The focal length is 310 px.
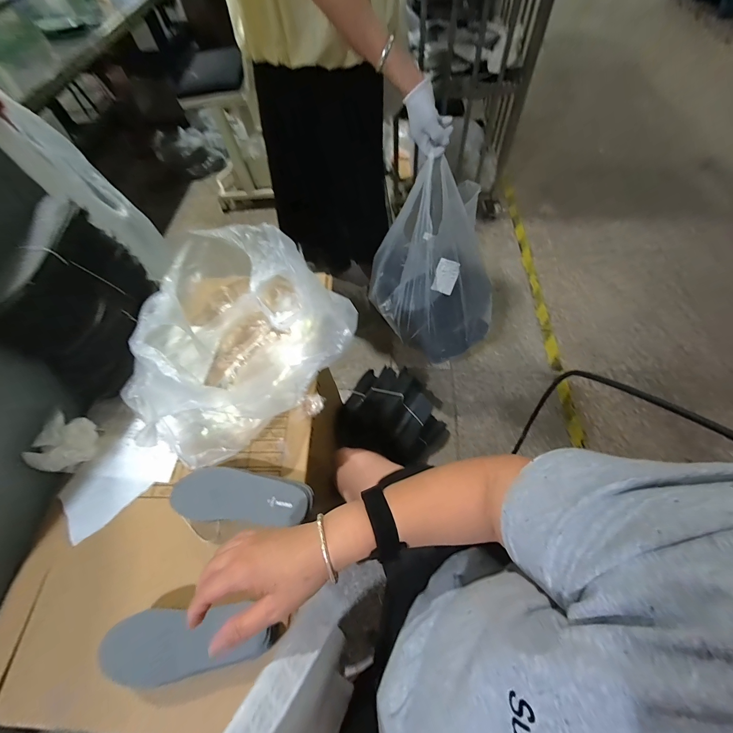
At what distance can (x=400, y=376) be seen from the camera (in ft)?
3.424

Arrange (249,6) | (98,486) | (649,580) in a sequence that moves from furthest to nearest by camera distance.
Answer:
(249,6), (98,486), (649,580)

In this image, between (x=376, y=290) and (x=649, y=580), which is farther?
(x=376, y=290)

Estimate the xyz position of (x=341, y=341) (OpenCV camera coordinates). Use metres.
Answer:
(-0.042, -0.043, 0.534)

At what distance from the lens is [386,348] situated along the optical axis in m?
1.285

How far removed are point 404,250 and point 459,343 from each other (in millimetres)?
318

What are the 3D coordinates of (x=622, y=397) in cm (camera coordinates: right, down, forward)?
(93.3, 11.2, 114.6)

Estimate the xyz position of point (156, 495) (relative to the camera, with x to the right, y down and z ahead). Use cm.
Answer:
(-34.6, 21.3, 51.7)

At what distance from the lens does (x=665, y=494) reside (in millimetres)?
167

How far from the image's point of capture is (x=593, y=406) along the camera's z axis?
3.698 feet

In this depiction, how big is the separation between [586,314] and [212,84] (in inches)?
75.87

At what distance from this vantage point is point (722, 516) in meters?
0.136

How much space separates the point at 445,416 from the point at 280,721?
97.4 centimetres

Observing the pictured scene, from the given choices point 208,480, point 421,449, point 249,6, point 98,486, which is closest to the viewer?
point 208,480

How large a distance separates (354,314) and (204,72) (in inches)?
61.89

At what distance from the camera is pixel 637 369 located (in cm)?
119.6

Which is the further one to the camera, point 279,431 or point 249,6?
point 249,6

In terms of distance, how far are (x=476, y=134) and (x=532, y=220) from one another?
0.504 meters

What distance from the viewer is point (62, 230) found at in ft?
1.598

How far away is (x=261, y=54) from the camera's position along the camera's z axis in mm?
676

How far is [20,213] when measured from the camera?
0.503 m

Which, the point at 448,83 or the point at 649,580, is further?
the point at 448,83

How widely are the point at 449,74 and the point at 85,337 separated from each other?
147.4 cm
